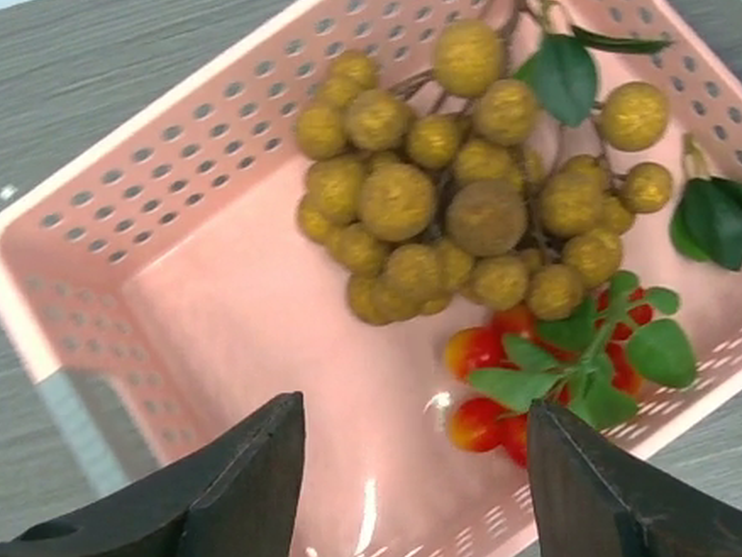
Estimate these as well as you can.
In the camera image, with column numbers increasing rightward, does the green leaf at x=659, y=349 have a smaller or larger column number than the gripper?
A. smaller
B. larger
B.
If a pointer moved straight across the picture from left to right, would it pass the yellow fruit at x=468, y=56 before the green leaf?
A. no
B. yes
B.
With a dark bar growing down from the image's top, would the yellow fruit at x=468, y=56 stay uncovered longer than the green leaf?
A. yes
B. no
B.
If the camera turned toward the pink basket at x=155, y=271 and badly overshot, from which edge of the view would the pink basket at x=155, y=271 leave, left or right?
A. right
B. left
A.
